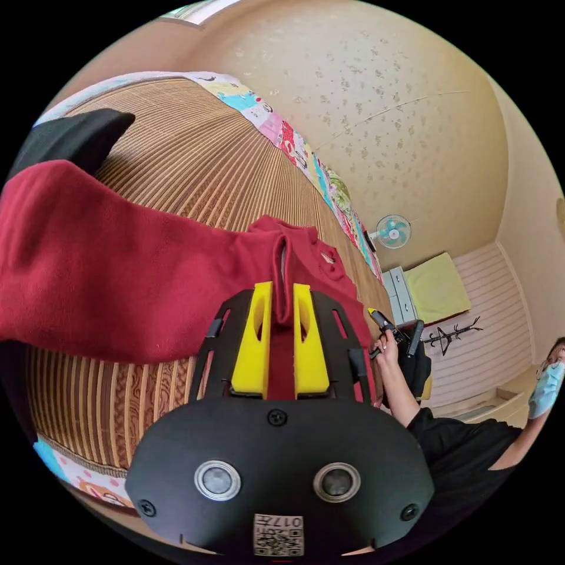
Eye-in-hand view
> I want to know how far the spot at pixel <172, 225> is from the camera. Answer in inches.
Approx. 6.0 inches.
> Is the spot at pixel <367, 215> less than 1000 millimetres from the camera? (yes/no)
No.
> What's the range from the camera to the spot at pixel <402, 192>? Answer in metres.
Approx. 1.375 metres.
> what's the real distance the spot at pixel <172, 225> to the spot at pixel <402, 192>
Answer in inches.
Approx. 83.2 inches.
